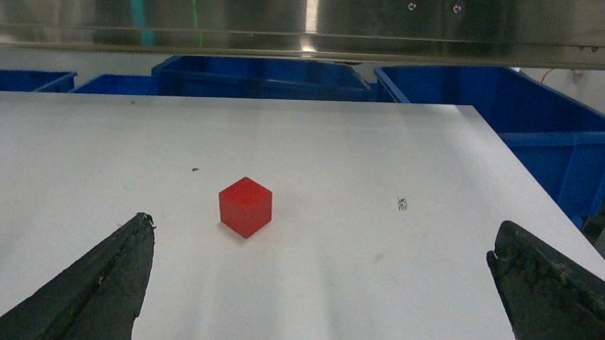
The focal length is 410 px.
Prompt: With respect to the gripper, is the magnetic block located on the left or on the right?
Response: left

Prompt: Determine if the end effector, advanced 400 millimeters along its pointing direction, would still be short of the magnetic block. Answer yes or no.
Response: no

